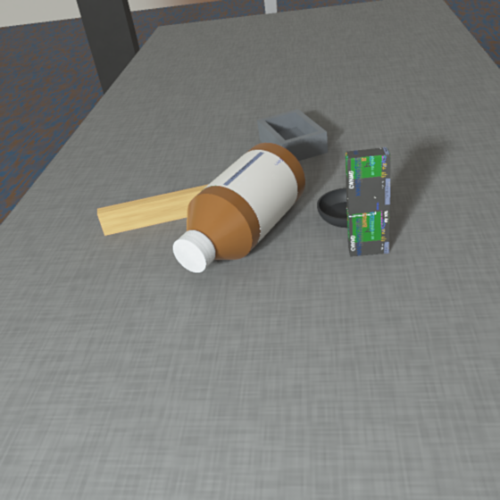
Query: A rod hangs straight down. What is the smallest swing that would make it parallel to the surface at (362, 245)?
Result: 0 degrees
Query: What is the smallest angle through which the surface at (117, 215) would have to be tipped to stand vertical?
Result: 0 degrees
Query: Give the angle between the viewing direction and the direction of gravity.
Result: 54 degrees
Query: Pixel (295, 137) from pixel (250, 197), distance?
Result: 7 inches
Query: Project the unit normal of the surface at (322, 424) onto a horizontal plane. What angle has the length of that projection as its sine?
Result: 0 degrees
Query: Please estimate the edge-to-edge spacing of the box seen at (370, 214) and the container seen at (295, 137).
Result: 6 inches
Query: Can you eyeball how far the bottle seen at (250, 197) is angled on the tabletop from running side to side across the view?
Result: 59 degrees
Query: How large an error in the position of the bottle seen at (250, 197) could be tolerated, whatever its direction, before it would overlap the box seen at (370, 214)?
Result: 2 inches
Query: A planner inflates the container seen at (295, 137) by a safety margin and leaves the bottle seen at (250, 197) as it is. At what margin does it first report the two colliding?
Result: 3 inches
